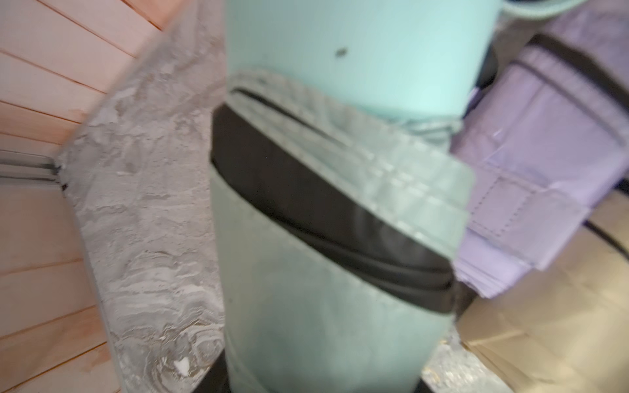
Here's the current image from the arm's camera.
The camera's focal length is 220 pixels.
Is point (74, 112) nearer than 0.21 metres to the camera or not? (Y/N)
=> N.
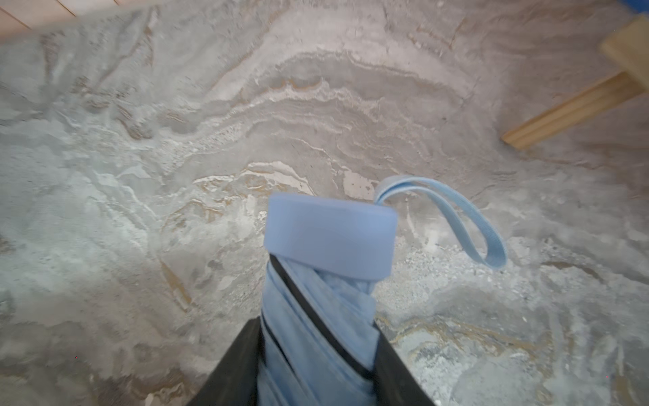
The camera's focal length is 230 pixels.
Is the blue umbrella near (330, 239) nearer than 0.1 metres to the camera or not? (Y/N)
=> Y.
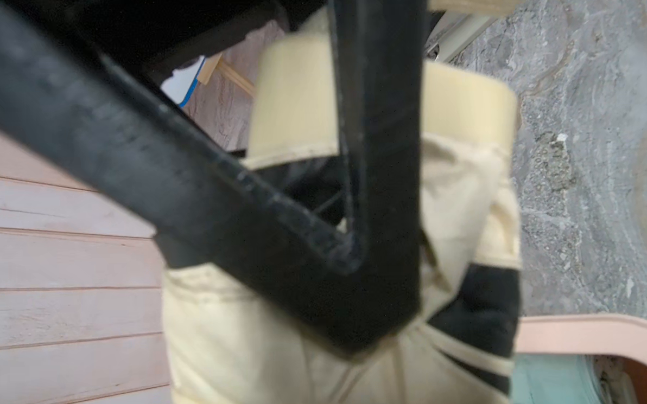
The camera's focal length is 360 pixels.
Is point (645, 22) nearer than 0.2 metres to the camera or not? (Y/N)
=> N.
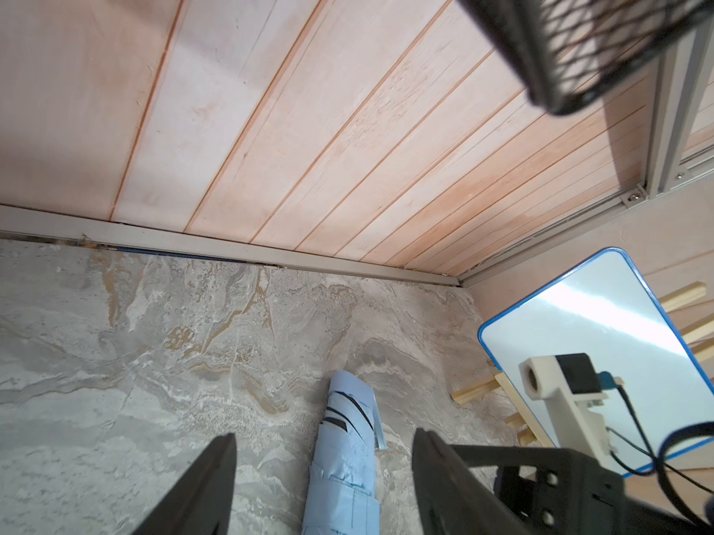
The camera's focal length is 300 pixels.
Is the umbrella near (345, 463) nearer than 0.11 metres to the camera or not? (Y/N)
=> N.
